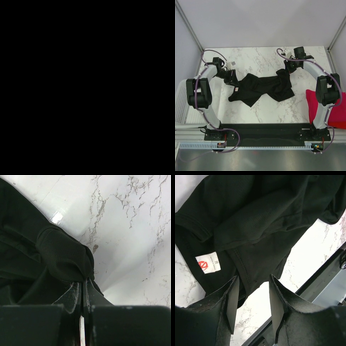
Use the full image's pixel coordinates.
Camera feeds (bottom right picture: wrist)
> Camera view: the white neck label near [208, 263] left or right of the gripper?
Left.
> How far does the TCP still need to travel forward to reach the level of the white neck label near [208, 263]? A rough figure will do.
About 0.03 metres.
